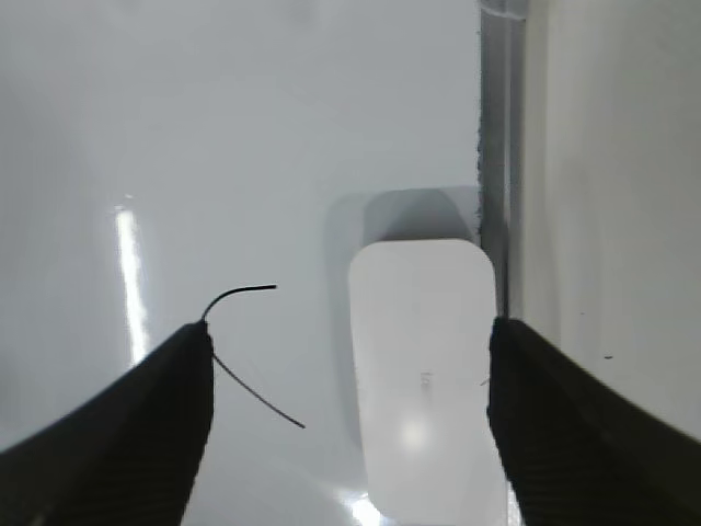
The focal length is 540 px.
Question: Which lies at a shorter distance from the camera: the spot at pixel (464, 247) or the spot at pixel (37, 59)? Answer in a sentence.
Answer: In this photo, of the spot at pixel (464, 247) and the spot at pixel (37, 59), the one closer to the camera is the spot at pixel (464, 247).

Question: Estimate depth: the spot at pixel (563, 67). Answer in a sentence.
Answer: The spot at pixel (563, 67) is at a depth of 22.5 cm.

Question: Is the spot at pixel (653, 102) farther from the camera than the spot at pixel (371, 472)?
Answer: no

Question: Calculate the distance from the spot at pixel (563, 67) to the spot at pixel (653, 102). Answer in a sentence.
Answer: As the crow flies, the spot at pixel (563, 67) to the spot at pixel (653, 102) is 3.9 cm.

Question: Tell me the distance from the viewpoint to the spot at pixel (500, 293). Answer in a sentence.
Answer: The depth of the spot at pixel (500, 293) is 24.8 cm.

